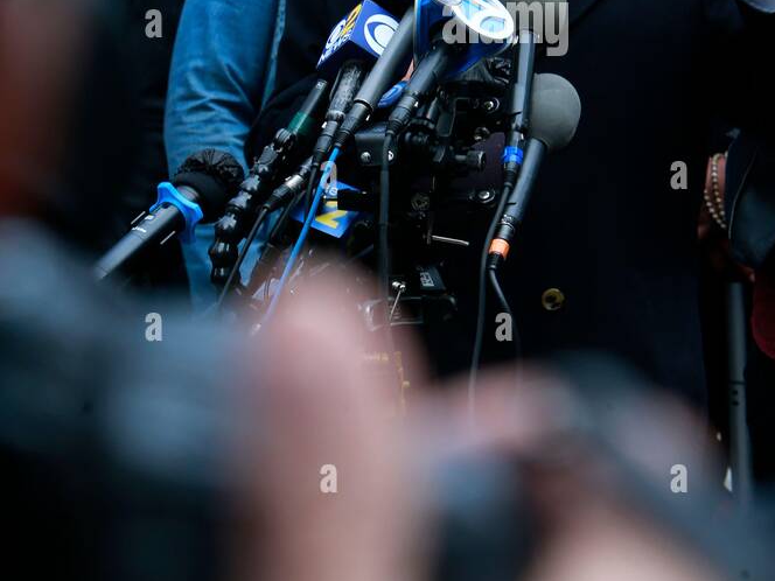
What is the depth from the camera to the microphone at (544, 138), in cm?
312.1
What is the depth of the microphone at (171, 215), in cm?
278.5
